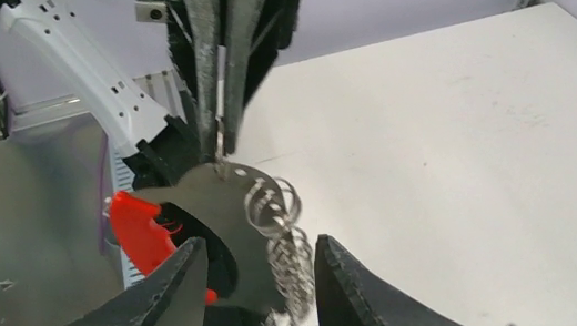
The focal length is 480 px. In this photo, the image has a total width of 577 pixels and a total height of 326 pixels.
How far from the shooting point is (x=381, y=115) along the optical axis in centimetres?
75.7

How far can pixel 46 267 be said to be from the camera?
59.6cm

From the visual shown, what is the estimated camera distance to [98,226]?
638mm

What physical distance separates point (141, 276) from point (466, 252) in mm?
405

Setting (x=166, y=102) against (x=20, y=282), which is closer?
(x=20, y=282)

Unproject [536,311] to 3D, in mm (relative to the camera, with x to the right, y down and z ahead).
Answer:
(278, 167, 542)

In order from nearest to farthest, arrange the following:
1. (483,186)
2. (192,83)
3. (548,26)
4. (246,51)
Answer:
(246,51), (192,83), (483,186), (548,26)

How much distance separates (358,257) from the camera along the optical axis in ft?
1.947

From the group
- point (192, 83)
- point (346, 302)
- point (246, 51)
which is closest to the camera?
point (346, 302)

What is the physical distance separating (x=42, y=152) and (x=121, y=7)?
26.3cm

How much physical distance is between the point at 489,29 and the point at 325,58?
308 mm

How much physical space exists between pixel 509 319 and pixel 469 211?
150mm

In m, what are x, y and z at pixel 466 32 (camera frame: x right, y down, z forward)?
(0.321, -0.235, 0.895)

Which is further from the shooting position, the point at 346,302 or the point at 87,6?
the point at 87,6

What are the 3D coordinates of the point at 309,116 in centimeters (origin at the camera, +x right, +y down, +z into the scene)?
(3.1, -7.2, 76.3)

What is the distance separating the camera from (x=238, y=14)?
0.180 m

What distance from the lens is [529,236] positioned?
0.606m

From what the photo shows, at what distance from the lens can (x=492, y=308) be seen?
0.544 m

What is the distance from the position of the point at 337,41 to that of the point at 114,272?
22.86 inches

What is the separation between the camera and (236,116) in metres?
0.183

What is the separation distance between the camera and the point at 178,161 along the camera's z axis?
0.567 m

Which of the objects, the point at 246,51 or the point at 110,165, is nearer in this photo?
the point at 246,51

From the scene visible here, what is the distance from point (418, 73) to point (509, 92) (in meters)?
0.144
